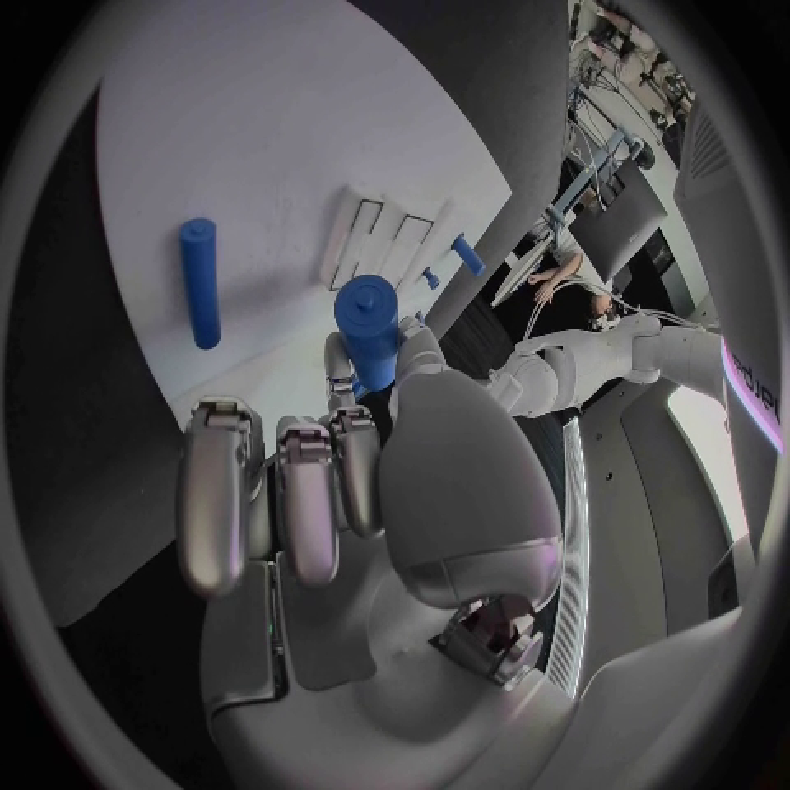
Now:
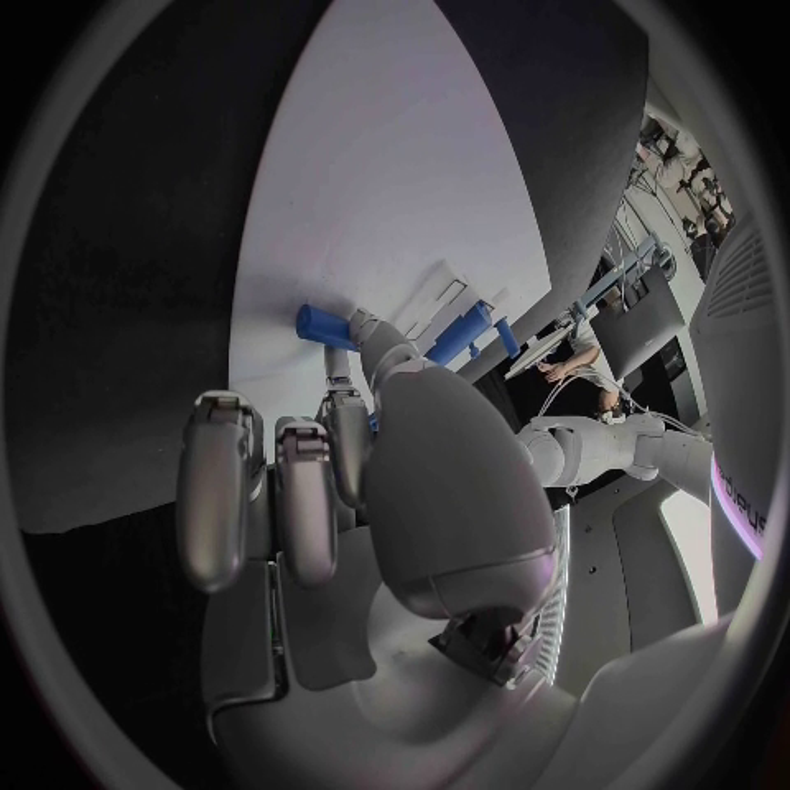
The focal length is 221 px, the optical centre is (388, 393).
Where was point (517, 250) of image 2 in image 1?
[446, 149]
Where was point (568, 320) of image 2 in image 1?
[547, 231]
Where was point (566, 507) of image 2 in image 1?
[574, 420]
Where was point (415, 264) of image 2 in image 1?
[305, 204]
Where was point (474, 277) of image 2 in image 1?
[399, 195]
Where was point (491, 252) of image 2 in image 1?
[408, 159]
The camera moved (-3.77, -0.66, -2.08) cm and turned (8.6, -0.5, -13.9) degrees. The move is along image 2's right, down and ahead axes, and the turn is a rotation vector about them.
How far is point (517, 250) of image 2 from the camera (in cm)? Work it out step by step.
Same point in image 1: (446, 149)
Lens distortion: too large to triangulate
Depth ≈ 15.1 cm
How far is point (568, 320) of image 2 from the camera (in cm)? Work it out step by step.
Same point in image 1: (547, 231)
Lens distortion: too large to triangulate
Depth ≈ 121.8 cm
